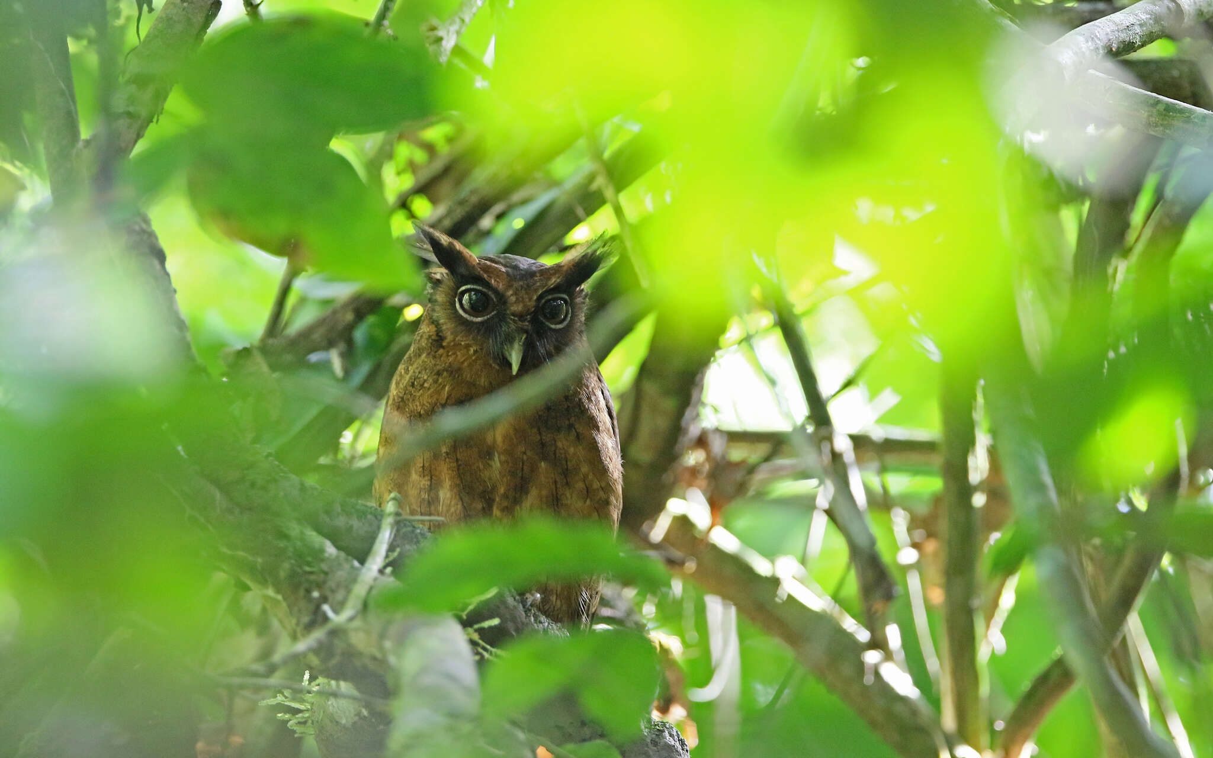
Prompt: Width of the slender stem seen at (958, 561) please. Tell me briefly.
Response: About 0.8 in, judging by the image.

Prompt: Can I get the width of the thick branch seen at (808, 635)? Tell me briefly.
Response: roughly 1.6 in

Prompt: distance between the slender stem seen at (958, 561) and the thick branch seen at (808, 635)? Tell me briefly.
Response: roughly 4.9 in

